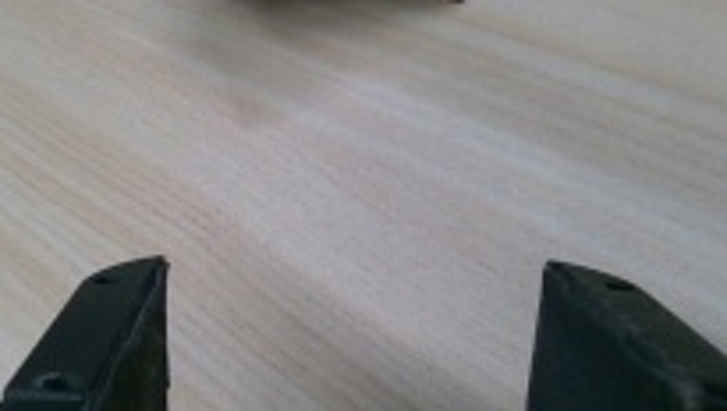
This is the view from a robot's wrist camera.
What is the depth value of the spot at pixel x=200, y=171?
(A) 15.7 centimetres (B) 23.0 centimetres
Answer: A
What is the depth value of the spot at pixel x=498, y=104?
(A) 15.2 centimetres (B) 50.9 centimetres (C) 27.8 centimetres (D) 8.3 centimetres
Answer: A
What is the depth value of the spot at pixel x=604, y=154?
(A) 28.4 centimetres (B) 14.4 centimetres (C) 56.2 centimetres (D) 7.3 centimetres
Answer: B
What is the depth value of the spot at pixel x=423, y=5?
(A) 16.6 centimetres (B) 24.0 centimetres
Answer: A
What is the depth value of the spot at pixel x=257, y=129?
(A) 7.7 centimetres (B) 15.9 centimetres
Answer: B
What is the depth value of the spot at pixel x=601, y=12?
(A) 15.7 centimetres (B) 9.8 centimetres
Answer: A
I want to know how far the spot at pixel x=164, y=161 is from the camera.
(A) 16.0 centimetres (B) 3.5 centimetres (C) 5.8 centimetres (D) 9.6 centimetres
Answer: A
